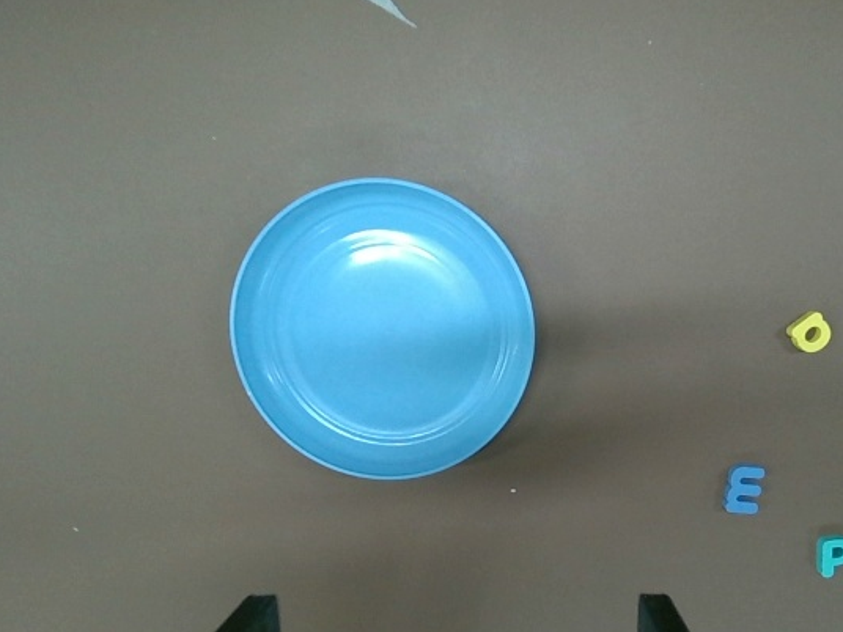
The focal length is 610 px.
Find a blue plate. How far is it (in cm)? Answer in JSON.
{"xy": [386, 327], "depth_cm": 41.2}
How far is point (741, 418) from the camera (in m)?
0.437
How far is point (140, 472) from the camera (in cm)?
44.0
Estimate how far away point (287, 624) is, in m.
0.469
